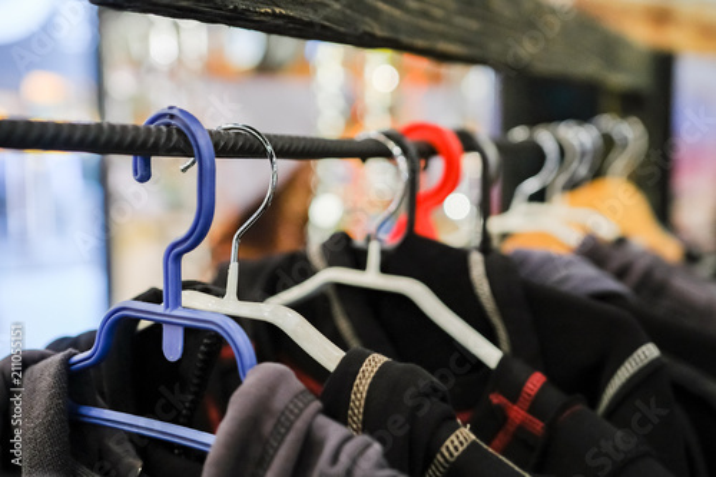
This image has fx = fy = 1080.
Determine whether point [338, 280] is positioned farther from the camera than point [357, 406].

Yes.

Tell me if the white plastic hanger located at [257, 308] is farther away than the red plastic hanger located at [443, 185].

No.

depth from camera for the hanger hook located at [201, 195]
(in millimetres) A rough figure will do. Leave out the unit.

643

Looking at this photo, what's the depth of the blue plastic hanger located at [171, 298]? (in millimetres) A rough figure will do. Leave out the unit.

659

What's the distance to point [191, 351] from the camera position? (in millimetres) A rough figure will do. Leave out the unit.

756

